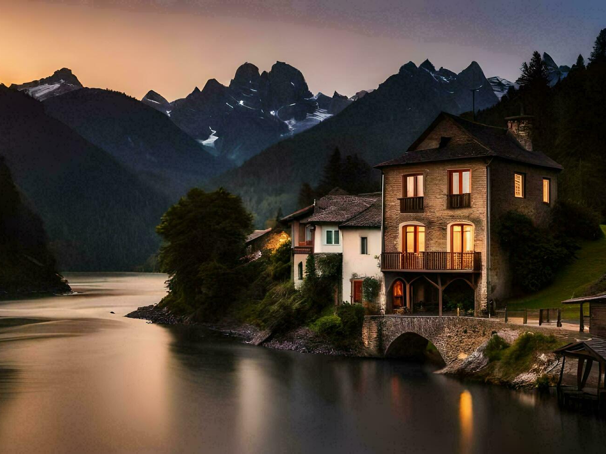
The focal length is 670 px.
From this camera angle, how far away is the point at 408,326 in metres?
47.8

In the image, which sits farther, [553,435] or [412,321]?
[412,321]

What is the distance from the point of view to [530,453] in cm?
2774

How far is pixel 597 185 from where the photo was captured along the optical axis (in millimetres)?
79600

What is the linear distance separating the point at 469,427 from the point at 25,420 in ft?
73.1

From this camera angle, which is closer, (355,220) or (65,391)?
(65,391)

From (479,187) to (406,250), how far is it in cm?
747

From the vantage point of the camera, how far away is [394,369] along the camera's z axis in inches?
1810

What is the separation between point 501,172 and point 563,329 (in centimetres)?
1555

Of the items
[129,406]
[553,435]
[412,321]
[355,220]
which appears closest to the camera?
[553,435]

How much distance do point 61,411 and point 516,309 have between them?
29.9 m

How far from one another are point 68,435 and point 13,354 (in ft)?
94.9

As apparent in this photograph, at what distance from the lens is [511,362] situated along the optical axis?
37783 millimetres

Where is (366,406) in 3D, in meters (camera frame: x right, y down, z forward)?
(3.52, 9.87, 37.07)

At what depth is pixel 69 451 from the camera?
29.2m

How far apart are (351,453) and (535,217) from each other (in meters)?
30.2

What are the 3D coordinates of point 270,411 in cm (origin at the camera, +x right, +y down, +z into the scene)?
(-179, 1003, 3667)

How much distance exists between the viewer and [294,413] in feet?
119

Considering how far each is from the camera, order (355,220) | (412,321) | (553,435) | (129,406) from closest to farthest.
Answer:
(553,435), (129,406), (412,321), (355,220)

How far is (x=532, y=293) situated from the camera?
49149 mm

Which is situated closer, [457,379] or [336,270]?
[457,379]

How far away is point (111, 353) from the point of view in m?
58.3

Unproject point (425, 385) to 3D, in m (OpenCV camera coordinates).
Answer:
(7.38, 9.55, 40.57)
